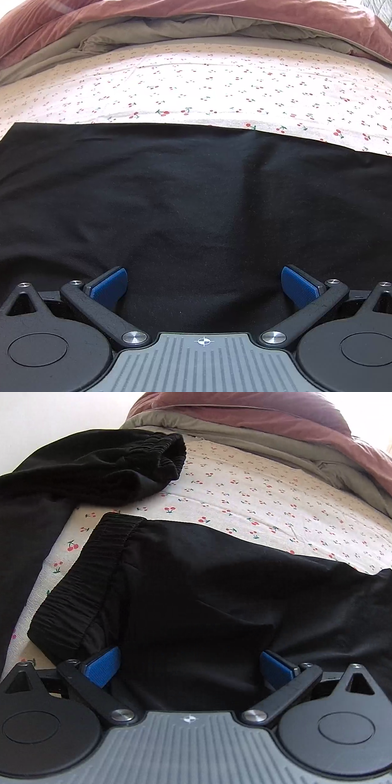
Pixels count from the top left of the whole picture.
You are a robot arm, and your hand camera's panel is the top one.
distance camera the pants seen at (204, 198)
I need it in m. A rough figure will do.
about 0.18 m
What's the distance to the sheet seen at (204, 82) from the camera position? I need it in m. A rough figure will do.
about 0.32 m
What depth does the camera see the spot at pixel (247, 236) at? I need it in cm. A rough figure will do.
about 15 cm
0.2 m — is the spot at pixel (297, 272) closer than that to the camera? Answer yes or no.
yes
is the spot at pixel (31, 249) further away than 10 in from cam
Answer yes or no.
no
